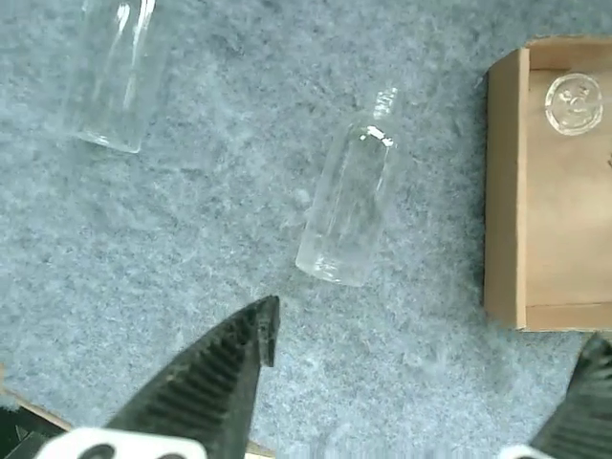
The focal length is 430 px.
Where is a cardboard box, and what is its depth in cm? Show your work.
Location: (506, 191)
Opposite edges: (547, 38), (547, 331)
Size in pixels = 331 - 38 = 293 px
Physical size ~ 15.4 cm
Distance from the camera = focal length * physical size / size in pixels = 430 * 15.4 / 293 = 22.6 cm
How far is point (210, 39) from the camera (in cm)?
25.0
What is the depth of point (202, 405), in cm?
8.3
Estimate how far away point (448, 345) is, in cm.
27.5
